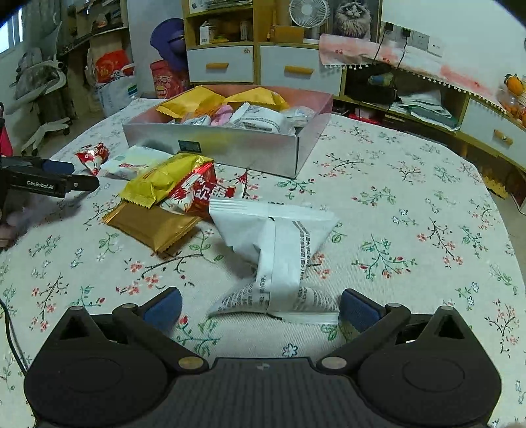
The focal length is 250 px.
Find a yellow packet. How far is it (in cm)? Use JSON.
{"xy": [150, 188], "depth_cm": 19.8}
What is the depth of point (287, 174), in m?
0.239
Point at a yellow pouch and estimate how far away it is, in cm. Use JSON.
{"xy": [262, 97], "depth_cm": 27.9}
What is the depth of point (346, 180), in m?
0.245
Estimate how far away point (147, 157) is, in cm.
26.2
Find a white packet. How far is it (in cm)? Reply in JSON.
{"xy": [278, 238], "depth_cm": 13.2}
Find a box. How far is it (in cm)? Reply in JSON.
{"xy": [260, 150], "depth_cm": 23.1}
